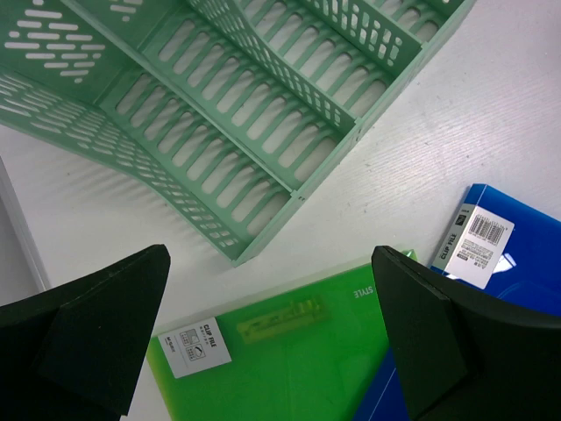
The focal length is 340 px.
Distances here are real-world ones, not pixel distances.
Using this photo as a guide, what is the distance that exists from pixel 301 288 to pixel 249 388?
12.4 centimetres

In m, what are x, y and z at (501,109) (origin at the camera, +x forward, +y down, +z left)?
(0.342, -0.107, -0.221)

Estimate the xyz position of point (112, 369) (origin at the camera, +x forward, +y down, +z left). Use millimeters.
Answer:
(102, 47, 51)

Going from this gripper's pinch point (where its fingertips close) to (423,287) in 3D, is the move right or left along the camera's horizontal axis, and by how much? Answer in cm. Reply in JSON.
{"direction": "right", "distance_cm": 4.6}

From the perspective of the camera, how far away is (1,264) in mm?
444

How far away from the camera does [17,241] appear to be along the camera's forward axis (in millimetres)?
425

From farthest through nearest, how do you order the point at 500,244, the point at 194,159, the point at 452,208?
the point at 194,159
the point at 452,208
the point at 500,244

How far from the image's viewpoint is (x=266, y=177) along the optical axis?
37.5 centimetres

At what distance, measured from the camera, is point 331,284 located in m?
0.358

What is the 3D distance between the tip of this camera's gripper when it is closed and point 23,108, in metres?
0.213

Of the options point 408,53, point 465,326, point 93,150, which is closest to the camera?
point 465,326

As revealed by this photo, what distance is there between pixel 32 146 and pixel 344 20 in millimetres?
391

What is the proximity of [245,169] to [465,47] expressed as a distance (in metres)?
0.261

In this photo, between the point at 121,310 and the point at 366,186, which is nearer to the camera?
the point at 121,310

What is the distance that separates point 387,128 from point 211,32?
221mm

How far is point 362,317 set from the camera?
35.3 centimetres

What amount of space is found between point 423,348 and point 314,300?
268 mm

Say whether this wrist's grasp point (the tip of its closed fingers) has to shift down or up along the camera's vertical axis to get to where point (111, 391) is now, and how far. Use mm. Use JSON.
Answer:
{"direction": "down", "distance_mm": 37}

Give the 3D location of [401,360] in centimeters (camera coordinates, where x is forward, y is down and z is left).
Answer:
(11.6, 5.0, -4.0)

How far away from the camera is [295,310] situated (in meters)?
0.363

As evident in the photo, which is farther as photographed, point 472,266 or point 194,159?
point 194,159

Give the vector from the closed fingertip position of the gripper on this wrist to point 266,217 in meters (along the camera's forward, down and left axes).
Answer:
(0.225, -0.013, 0.013)

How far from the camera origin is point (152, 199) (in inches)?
15.48

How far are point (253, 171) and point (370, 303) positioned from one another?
186 millimetres

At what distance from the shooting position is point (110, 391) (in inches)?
3.94

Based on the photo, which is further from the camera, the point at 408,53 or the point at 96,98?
the point at 96,98

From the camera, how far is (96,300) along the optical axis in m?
0.093
